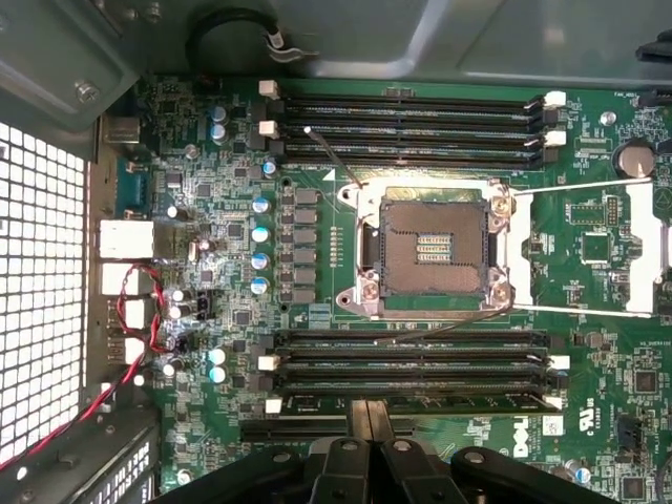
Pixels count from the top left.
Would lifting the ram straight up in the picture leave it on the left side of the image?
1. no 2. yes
1.
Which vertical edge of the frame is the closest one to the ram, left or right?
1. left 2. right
2.
